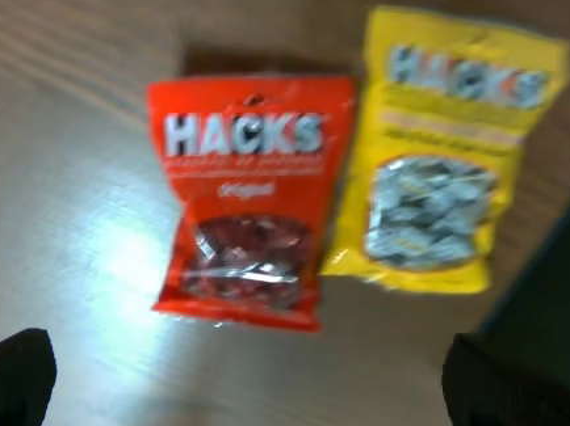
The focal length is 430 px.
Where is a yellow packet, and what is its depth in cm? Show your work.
Location: (469, 77)
Endpoints: (424, 291), (473, 22)
Apparent size = sqrt((473 - 424)^2 + (291 - 22)^2) = 273 px
Actual size ≈ 16.4 cm
Depth = focal length * actual size / apparent size = 430 * 16.4 / 273 = 25.8 cm
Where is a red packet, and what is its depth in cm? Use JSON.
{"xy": [250, 131], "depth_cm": 23.9}
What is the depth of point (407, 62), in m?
0.235
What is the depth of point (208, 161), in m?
0.241
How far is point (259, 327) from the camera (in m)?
0.308
